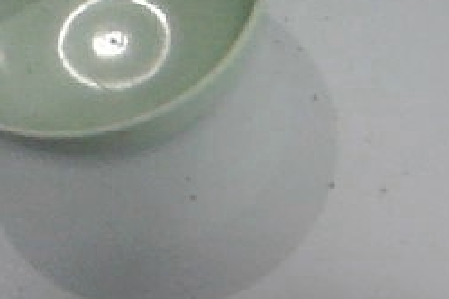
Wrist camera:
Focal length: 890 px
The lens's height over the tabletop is 32 cm.
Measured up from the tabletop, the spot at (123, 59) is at 0 cm.
